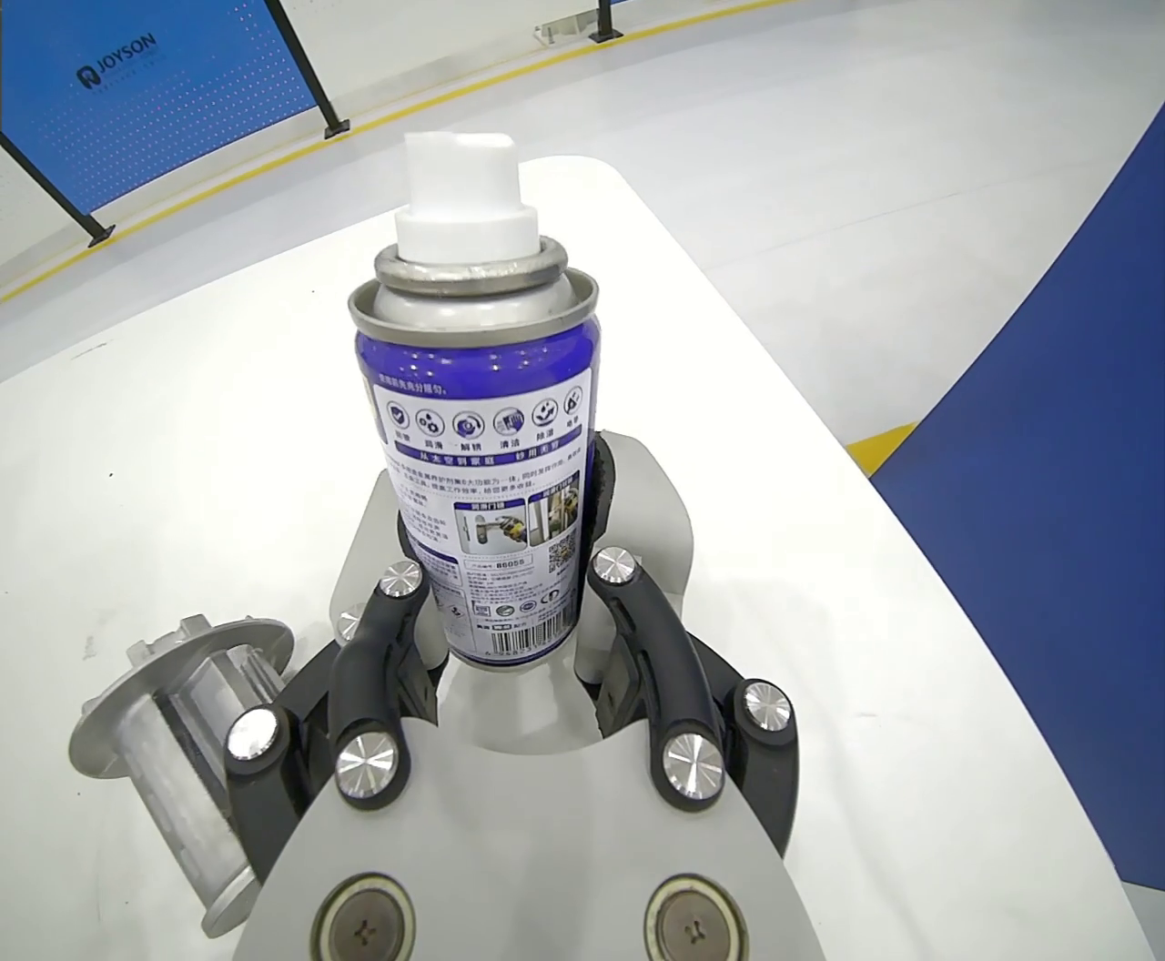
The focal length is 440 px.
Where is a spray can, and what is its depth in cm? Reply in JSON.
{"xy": [475, 321], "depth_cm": 7.0}
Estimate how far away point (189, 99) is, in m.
1.762
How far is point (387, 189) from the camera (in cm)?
163.6
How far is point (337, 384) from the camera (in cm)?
20.9
